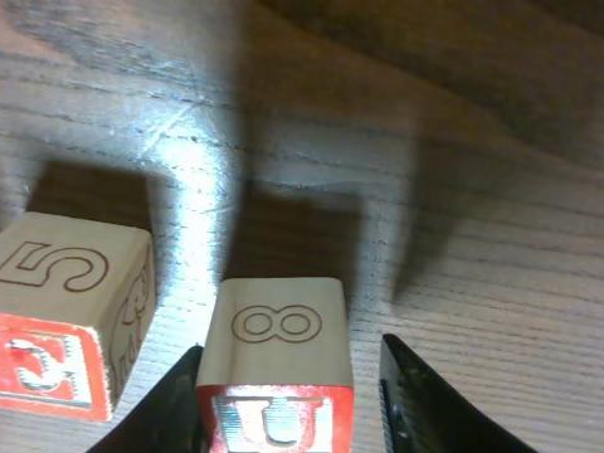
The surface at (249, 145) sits 0.081 metres from the camera.
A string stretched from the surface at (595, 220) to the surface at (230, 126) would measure 0.080 metres.
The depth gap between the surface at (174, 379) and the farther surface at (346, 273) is 0.024 metres.
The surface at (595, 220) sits 0.090 metres from the camera.
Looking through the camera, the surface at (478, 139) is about 0.080 metres away.
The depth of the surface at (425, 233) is 0.093 metres.
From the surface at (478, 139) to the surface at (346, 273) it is 0.041 metres.
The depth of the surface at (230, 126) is 0.079 metres.
